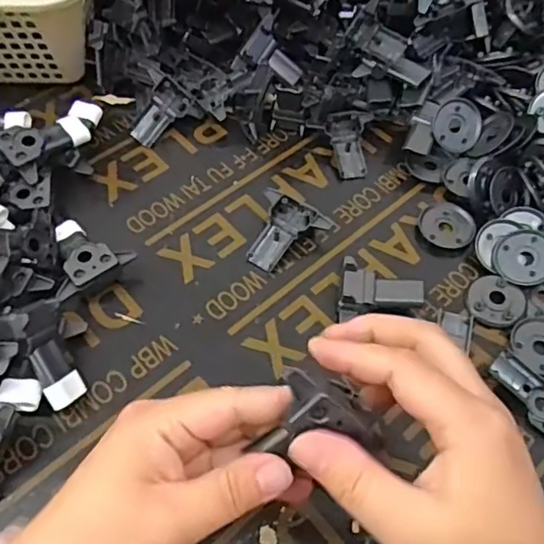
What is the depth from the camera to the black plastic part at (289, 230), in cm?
43.5
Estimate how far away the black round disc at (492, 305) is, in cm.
41.4
